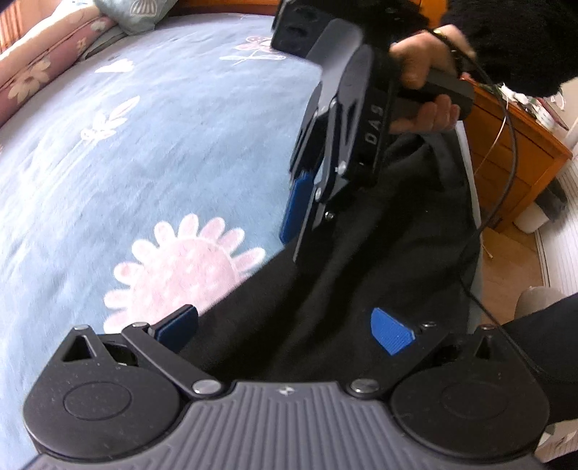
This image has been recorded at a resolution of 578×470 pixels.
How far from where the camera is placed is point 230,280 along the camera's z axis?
0.686ft

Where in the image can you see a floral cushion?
[43, 61]

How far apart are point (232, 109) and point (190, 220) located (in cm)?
20.4

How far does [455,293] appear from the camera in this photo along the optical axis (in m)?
0.211

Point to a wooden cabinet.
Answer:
(533,152)

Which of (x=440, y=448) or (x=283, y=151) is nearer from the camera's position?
(x=440, y=448)

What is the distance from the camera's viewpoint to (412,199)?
0.254 meters

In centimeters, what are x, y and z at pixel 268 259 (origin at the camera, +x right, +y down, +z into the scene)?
(-1.9, 1.3, 22.2)

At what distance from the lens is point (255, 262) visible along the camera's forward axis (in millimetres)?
220

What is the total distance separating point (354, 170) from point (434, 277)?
0.482 feet

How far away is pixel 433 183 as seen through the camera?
0.271m

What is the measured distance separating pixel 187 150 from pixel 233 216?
12.3 cm

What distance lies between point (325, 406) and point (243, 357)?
0.126 m

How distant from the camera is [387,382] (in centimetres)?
6.2

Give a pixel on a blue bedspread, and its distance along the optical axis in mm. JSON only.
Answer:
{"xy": [108, 163], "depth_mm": 278}

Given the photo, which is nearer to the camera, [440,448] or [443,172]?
[440,448]

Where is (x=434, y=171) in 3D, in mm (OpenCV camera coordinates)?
(169, -85, 280)

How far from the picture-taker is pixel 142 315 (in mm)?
184

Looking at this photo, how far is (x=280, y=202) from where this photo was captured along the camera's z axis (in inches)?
10.11

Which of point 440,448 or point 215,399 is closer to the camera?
point 440,448

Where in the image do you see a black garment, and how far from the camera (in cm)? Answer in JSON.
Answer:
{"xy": [361, 260], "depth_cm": 21.6}
